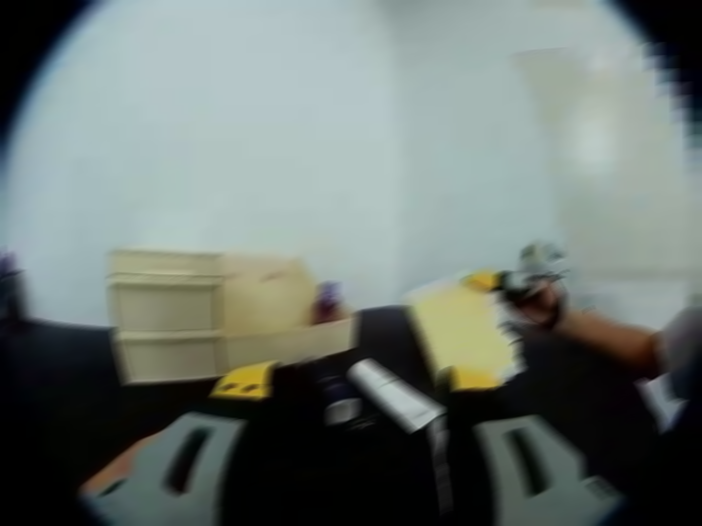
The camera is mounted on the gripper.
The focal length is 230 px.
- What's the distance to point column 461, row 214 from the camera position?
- Maybe 0.635 m.
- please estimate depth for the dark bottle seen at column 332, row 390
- It's 0.193 m away.
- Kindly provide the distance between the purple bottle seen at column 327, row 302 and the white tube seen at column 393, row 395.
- I'd say 0.191 m.
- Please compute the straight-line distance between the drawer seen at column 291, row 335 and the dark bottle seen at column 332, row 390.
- Estimated: 0.117 m.
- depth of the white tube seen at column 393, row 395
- The camera is 0.208 m from the white tube seen at column 393, row 395.
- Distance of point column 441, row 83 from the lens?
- The depth is 0.628 m.
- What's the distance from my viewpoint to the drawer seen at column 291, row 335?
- That's 0.288 m.
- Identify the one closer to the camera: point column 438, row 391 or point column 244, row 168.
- Point column 438, row 391, by the look of it.
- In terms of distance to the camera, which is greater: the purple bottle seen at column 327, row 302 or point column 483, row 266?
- It would be point column 483, row 266.
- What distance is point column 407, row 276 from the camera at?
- It's roughly 0.767 m from the lens.
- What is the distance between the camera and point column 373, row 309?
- The depth is 0.710 m.
